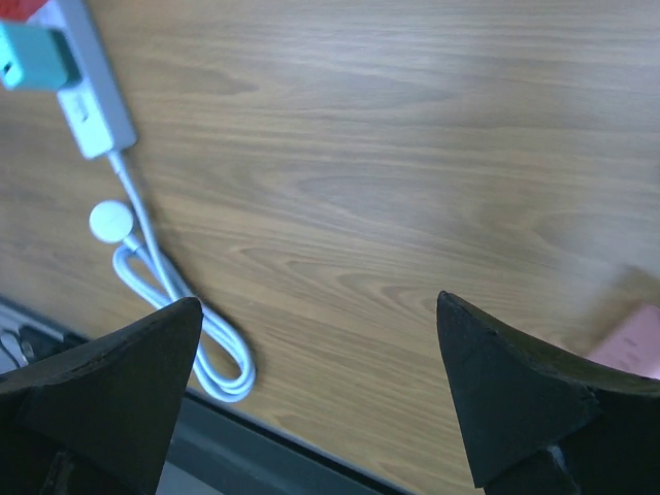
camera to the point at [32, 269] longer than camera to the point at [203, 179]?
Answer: Yes.
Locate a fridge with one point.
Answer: This photo doesn't show any fridge.
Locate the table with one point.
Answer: [361, 155]
